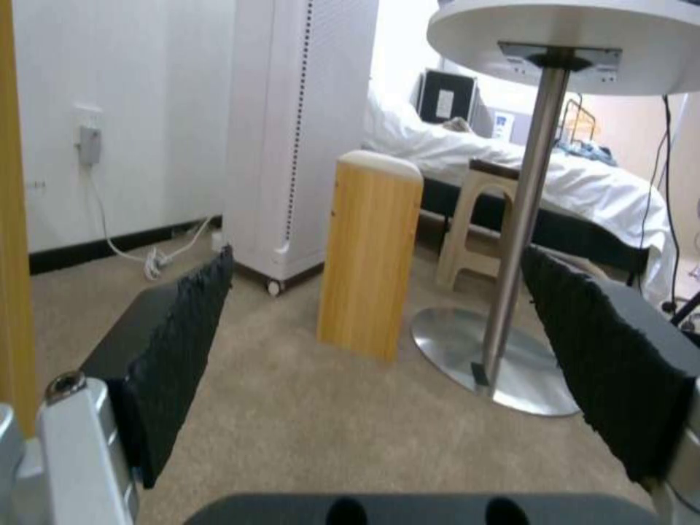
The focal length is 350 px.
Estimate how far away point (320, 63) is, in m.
1.152
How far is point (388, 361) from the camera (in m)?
1.018
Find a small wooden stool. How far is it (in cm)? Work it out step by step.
Position in the image: (375, 212)
Edges: (327, 249), (411, 261)
Span in the image = sqrt((411 - 327)^2 + (261 - 249)^2) = 85 px
Physical span: about 23.4 cm
Depth = focal length * physical span / span in the image = 350 * 23.4 / 85 = 96.4 cm
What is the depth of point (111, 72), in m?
1.115
